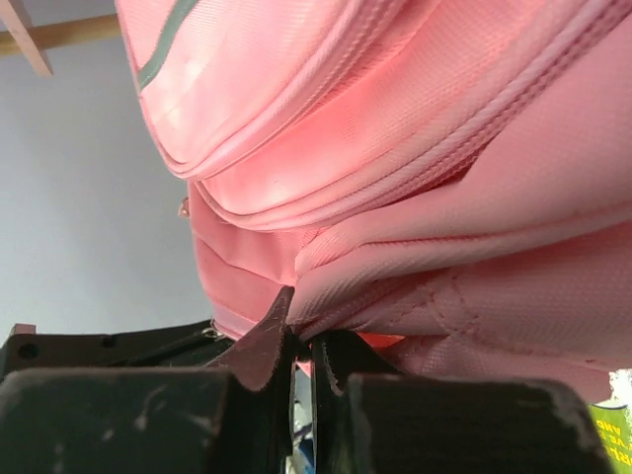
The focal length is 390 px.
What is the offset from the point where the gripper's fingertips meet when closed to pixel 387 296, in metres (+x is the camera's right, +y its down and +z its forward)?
(0.022, -0.006, -0.052)

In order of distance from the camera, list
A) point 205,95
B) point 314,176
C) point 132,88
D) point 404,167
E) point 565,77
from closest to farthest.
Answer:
point 565,77
point 404,167
point 314,176
point 205,95
point 132,88

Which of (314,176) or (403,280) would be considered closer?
(403,280)

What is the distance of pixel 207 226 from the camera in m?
0.20

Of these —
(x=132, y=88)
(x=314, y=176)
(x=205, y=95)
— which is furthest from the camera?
(x=132, y=88)

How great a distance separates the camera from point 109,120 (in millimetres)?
702

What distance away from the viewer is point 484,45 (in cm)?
7.3

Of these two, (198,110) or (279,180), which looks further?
(198,110)

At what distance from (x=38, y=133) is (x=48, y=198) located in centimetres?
11.2

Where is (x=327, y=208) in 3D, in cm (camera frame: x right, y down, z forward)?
(0.3, -0.9, 11.4)

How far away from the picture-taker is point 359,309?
3.91 inches

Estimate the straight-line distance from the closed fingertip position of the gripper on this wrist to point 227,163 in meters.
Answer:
0.06

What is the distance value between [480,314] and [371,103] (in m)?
0.06

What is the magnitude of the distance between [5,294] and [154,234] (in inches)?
10.30

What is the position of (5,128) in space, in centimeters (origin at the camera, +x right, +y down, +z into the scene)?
(-51.9, -18.6, 63.9)

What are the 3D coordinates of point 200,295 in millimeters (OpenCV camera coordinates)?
(-239, 115, 804)

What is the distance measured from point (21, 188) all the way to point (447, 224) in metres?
0.79

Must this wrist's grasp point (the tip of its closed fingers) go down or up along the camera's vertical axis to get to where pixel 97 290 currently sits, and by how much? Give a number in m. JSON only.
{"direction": "down", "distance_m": 0.075}

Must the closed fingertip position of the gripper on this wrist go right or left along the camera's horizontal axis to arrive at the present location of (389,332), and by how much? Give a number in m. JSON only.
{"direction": "right", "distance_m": 0.023}

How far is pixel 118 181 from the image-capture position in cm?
71.8

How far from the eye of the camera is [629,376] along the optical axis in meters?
0.13

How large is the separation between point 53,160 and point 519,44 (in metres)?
0.79

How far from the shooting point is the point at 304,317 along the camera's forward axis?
10.3 cm

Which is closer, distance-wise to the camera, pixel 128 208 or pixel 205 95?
pixel 205 95

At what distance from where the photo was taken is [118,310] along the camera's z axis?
739 mm

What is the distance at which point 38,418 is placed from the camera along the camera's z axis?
3.2cm

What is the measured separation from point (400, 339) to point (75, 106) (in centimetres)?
77.5
